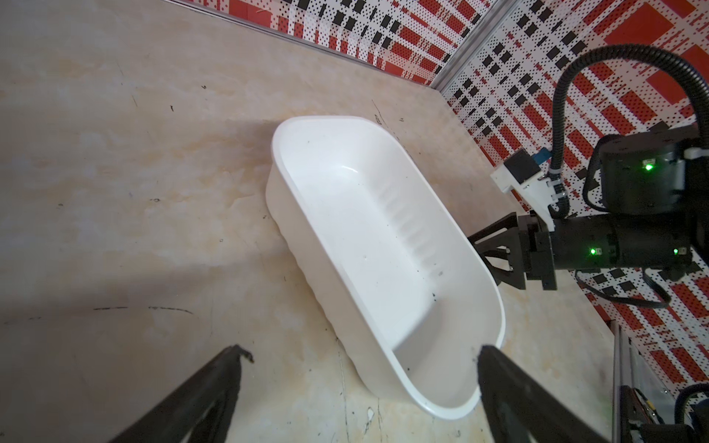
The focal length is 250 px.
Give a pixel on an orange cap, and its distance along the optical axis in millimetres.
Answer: Not in this picture
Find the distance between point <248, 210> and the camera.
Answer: Approximately 225 millimetres
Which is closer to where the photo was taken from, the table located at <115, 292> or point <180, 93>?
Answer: The table located at <115, 292>
